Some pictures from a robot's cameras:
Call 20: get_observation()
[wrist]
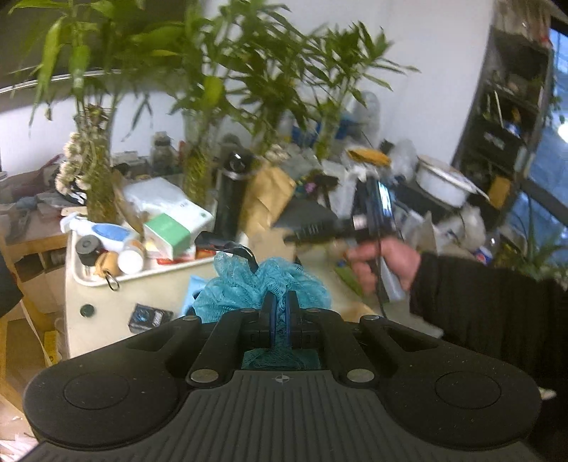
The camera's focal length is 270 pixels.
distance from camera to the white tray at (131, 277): 18.0 inches
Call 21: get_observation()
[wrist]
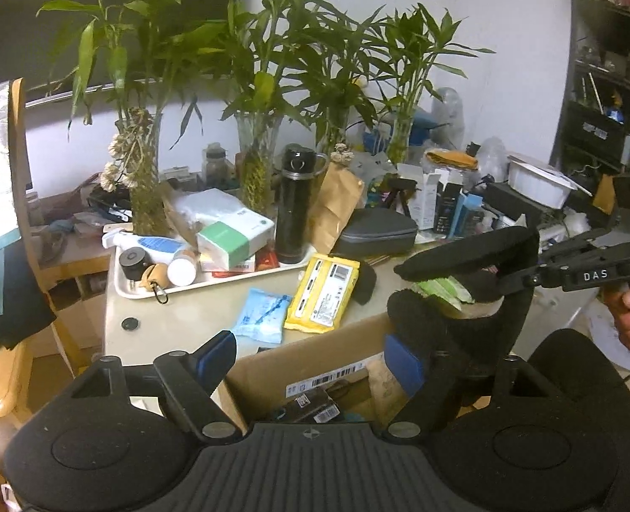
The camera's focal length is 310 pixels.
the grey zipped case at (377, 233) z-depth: 26.5 inches
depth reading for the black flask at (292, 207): 23.9 inches
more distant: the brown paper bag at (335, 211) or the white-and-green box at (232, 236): the brown paper bag
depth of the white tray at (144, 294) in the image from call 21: 19.7 inches
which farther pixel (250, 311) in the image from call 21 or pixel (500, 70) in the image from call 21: pixel (500, 70) in the image from call 21
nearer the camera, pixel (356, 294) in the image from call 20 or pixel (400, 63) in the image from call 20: pixel (356, 294) in the image from call 20
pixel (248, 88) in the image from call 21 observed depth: 24.4 inches
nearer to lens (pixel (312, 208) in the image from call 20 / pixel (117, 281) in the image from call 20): pixel (117, 281) in the image from call 20
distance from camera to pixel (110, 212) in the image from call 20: 20.9 inches
